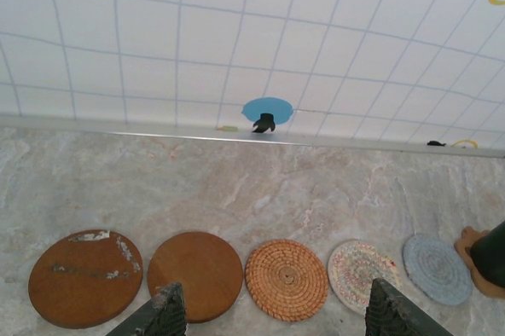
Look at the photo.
Sideways distance, fingertips to the worn brown coaster at (83, 278)?
A. right by 20.2cm
B. left by 20.2cm
Answer: B
What distance separates the worn brown coaster at (83, 278) from the camera?
A. 35.3cm
B. 18.7cm
C. 66.7cm
Answer: A
